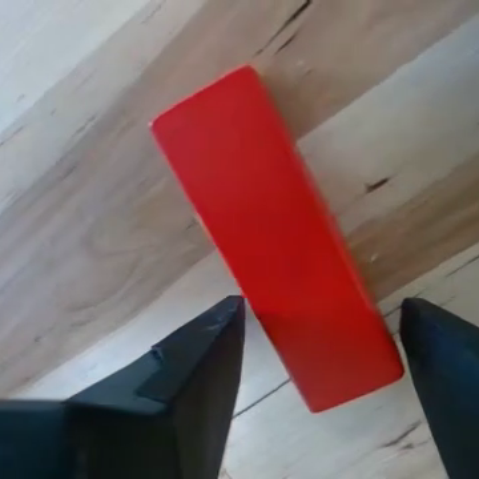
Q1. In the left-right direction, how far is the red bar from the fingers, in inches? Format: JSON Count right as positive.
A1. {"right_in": -0.6}

